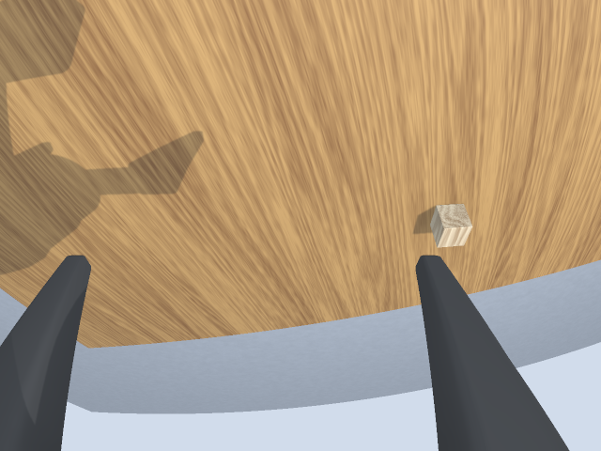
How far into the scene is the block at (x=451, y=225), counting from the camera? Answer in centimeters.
Close to 28.5 centimeters.
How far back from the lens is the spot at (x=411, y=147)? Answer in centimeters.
Around 25.2 centimeters.
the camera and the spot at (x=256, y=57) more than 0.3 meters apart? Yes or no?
No
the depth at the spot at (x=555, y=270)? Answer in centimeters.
That's 39.5 centimeters.
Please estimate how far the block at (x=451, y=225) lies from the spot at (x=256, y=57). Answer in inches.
roughly 7.2 inches
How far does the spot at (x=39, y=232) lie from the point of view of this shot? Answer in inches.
I'd estimate 11.7 inches.
